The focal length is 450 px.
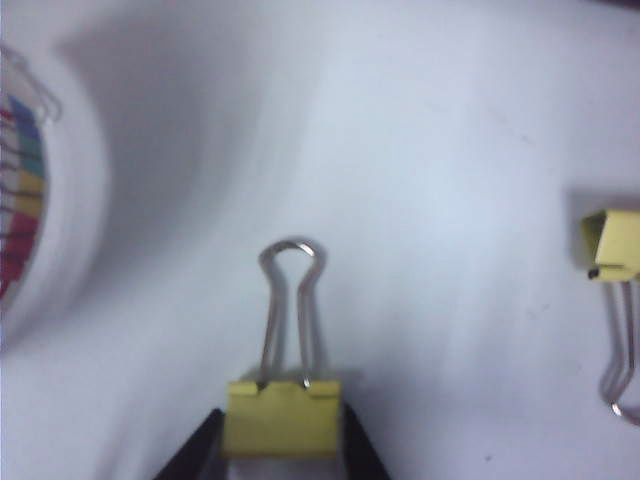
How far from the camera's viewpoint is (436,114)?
0.105 m

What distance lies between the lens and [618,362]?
100mm

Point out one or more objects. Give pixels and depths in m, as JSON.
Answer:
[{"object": "yellow binder clip", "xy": [284, 417], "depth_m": 0.091}]

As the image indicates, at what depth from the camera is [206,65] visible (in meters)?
0.106

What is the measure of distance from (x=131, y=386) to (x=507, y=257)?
8.8 cm

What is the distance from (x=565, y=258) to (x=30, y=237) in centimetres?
11.7

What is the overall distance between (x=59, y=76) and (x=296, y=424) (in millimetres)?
95

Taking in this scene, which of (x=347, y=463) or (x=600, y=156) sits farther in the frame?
(x=600, y=156)

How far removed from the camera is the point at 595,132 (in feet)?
0.345

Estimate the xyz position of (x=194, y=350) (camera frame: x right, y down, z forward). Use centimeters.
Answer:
(-3.0, 2.4, 10.0)

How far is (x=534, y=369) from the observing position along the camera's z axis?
100mm

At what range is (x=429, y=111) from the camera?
0.105 metres

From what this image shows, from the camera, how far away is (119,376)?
100 millimetres

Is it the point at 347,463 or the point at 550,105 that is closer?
the point at 347,463

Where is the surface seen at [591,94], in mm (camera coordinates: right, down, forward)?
(61, -34, 106)

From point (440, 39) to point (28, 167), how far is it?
0.318 ft

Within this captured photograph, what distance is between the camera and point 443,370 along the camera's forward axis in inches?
3.94
